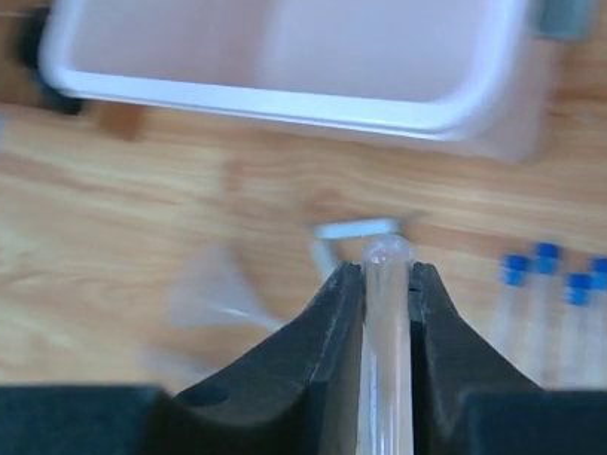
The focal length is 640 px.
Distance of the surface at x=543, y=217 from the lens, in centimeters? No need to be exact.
36
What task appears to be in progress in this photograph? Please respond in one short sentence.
A gripper appears to be picking up or moving a clear tube.
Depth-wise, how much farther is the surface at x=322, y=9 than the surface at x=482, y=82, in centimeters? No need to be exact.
24
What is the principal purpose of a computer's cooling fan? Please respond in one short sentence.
A cooling fan moves air to carry heat away from the computer's components.
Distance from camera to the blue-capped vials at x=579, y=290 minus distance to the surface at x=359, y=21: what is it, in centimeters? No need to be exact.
-12
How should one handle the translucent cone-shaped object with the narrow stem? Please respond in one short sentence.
It should be grasped gently by its wide part so that the narrow stem is not bent or broken.
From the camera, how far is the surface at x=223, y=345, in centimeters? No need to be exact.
48
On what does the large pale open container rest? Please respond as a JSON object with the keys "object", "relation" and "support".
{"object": "large pale open container", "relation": "on", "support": "wooden surface"}
